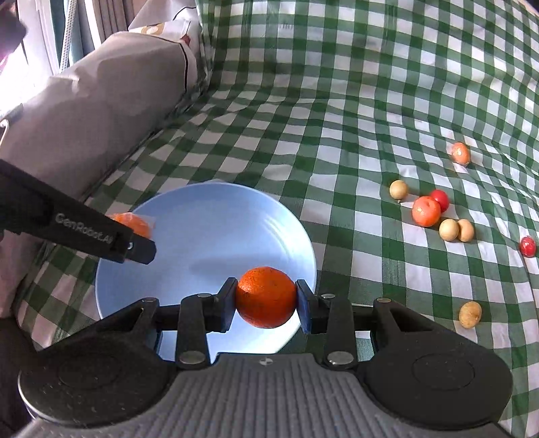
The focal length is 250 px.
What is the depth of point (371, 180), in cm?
30.9
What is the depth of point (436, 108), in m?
0.40
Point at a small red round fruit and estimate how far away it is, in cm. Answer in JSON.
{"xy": [437, 195], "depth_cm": 26.7}
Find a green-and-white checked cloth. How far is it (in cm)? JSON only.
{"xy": [332, 101], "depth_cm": 44.0}
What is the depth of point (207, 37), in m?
0.41
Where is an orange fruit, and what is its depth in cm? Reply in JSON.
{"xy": [264, 292], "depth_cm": 12.0}
